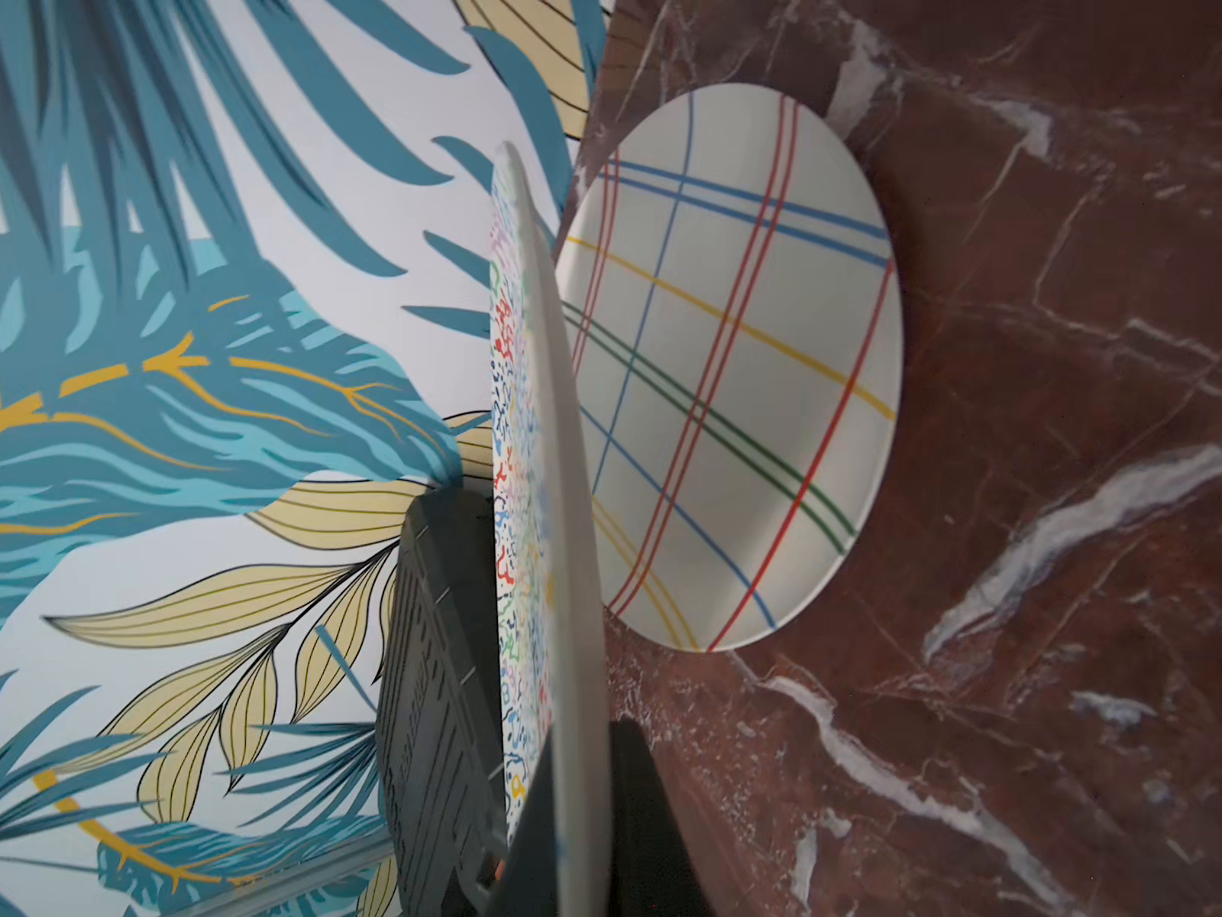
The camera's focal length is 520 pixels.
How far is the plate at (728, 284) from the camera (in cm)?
21.5
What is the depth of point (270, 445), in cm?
41.2
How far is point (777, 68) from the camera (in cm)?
21.6
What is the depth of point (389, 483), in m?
0.479
